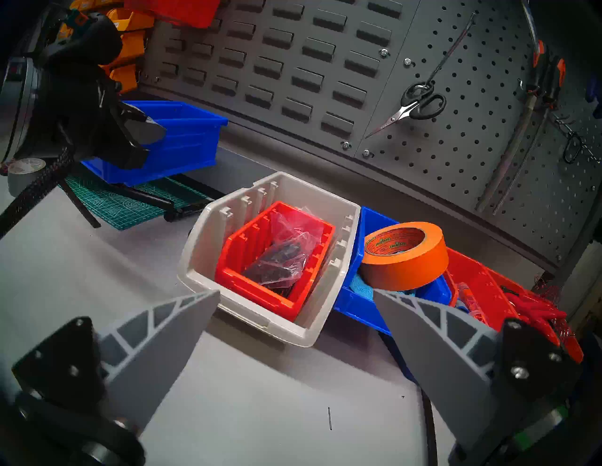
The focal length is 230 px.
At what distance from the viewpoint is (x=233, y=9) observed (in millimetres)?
336

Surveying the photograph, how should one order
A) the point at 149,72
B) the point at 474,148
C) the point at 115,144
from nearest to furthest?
the point at 115,144 → the point at 474,148 → the point at 149,72

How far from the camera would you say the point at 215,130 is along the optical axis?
33.6cm

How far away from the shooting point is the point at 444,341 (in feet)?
0.203

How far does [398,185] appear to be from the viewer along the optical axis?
0.374m

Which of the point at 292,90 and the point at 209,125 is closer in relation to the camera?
the point at 209,125

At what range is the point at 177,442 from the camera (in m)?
0.154

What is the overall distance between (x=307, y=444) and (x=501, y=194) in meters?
0.439

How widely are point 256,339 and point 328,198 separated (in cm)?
23.5

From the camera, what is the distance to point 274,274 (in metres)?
0.267

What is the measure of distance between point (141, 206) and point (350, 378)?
47.2 cm

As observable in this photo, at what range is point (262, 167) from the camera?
0.391 meters

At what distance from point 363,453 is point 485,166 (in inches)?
16.63

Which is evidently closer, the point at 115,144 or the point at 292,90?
the point at 115,144

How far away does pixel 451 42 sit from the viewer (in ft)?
0.891

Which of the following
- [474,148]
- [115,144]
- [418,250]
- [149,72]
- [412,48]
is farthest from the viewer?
[149,72]

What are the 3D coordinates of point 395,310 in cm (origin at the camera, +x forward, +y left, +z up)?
(8.8, -3.9, -3.2)

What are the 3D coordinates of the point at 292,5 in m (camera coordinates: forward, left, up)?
(0.311, 0.008, 0.370)

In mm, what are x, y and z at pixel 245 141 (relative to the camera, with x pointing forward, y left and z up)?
(438, 101, 176)

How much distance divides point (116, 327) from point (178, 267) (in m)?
0.170

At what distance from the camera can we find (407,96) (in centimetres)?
30.7

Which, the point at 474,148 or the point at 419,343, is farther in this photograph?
the point at 474,148

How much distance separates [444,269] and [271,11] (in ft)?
1.543
